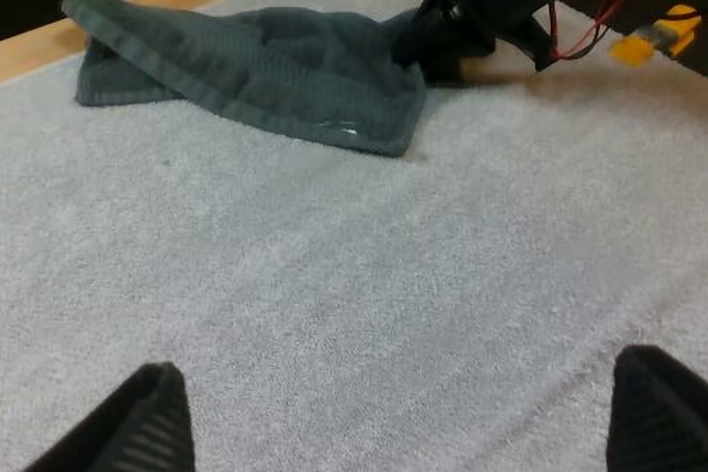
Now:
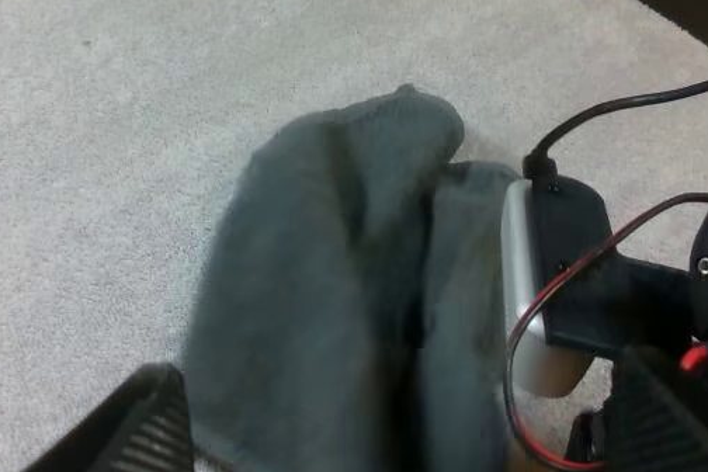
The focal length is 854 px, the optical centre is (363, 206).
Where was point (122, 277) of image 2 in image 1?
[209, 387]
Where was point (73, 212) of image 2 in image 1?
[161, 326]
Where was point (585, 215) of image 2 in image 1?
moved
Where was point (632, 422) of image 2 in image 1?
on the gripper
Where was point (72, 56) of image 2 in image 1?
[153, 176]
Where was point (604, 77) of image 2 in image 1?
[670, 153]
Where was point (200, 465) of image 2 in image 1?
out of view
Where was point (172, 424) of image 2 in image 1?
on the gripper
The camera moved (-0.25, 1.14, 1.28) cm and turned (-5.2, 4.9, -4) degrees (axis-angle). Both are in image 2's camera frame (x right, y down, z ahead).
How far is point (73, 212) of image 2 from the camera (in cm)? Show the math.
In image 1: (161, 326)
Lens distortion: small
Corrected for the turn = (161, 326) rotated by (5.2, -4.9, 4) degrees = (79, 233)
Shift in y = 233 − 212 = 21 px
Pixels from centre = 233 − 206 = 27 px
Depth = (focal length × move down − pixels from centre × move ahead) ÷ shift = (854 × 1.14 − 27 × 1.28) ÷ 21 = (973.56 − 34.56) ÷ 21 = 939 ÷ 21 = 44.7 cm
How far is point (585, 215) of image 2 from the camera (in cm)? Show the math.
In image 1: it moved, so can't triangulate
Depth ≈ 25.9 cm
